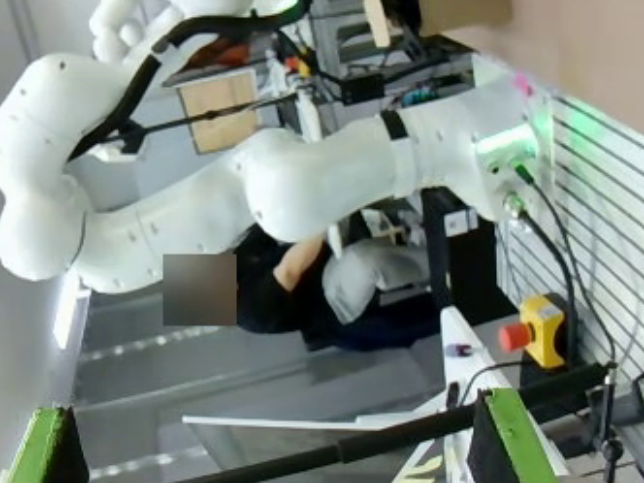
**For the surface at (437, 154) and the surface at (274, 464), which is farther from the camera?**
The surface at (437, 154)

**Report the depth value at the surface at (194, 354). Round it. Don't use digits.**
Four hundred fifty-one centimetres

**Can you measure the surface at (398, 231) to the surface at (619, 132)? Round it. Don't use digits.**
Two hundred thirty-one centimetres

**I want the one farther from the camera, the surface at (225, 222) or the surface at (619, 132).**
The surface at (225, 222)

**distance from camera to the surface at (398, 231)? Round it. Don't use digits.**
Three hundred one centimetres

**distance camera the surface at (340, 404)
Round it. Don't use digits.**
Four hundred fourteen centimetres

